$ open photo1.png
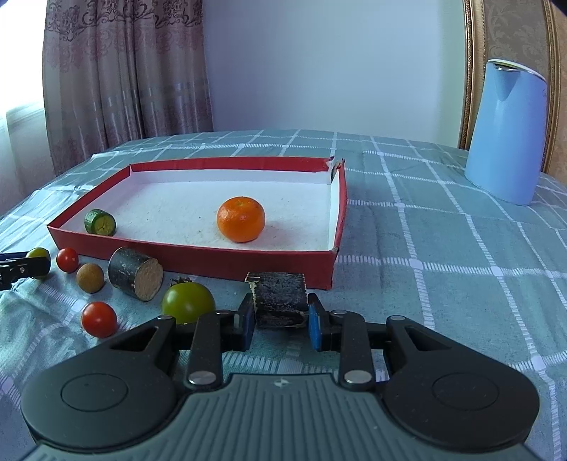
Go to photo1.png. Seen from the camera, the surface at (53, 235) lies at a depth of 0.22 m.
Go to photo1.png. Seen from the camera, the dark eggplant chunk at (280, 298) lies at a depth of 0.13 m.
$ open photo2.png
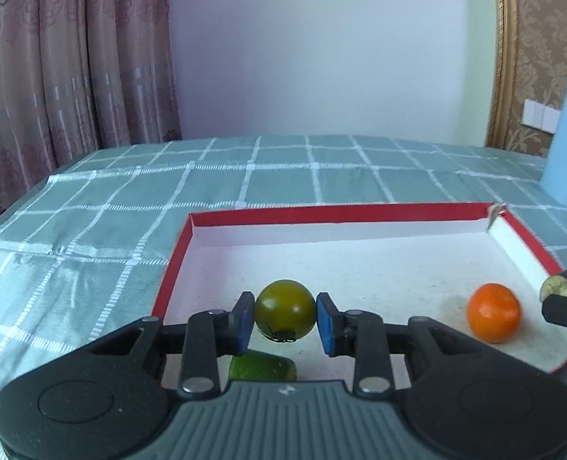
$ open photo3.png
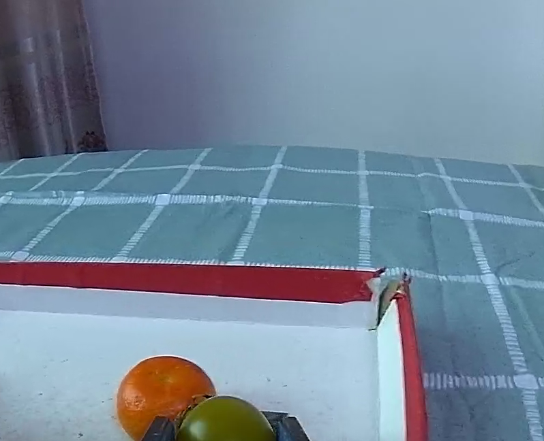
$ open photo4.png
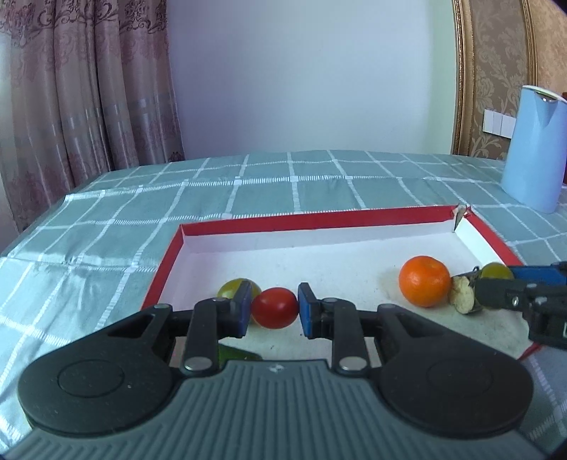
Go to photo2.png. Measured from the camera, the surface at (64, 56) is 0.55 m away.
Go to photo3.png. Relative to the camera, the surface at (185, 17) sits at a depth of 1.13 m.
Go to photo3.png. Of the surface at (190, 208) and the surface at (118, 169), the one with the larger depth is the surface at (118, 169).
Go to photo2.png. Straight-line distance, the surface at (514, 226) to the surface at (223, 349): 0.30 m.
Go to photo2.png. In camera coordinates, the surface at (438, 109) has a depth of 0.91 m.
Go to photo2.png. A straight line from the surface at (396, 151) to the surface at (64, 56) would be 0.87 m long.
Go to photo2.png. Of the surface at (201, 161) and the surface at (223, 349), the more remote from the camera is the surface at (201, 161).
